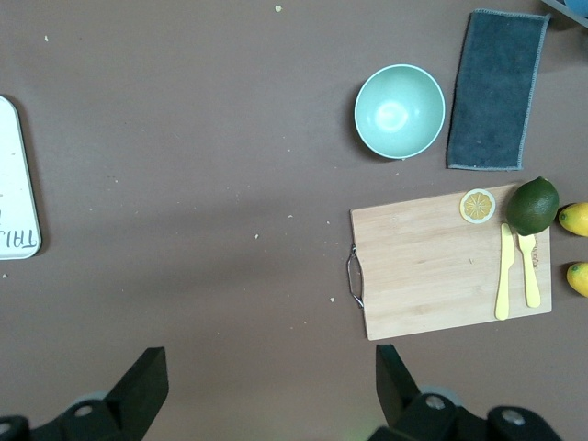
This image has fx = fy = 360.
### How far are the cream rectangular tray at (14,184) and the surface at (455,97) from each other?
~726 mm

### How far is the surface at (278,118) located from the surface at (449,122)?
~274 mm

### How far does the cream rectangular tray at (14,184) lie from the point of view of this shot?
~577 mm

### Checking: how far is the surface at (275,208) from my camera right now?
~589 mm

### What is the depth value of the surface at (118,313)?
~622 mm

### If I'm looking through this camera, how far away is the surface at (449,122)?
~567 mm

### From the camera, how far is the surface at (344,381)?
~648 mm

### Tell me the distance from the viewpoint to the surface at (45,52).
~544 mm

